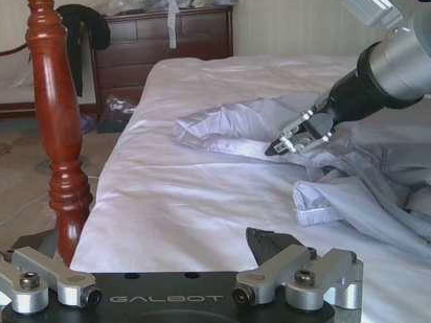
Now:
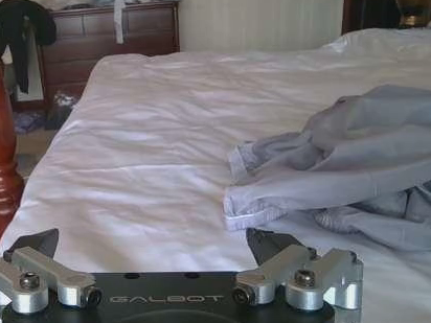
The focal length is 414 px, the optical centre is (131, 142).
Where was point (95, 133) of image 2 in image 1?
[163, 132]
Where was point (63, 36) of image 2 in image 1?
[116, 41]
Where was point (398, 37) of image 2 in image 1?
out of view
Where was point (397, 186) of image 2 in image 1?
out of view
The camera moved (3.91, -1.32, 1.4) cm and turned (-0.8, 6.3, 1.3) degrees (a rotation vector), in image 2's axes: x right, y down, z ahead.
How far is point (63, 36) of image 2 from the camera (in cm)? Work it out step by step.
Match in image 1: (116, 41)
Lens distortion: small
With the camera's turn undone = (116, 41) rotated by (0.8, -6.3, -1.3) degrees = (68, 35)
Parallax in x = 68 - 63 = 5 px, too small to triangulate
Estimated depth: about 334.1 cm
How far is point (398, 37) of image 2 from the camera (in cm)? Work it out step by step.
Match in image 1: out of view, so can't triangulate
Estimated depth: about 155.3 cm
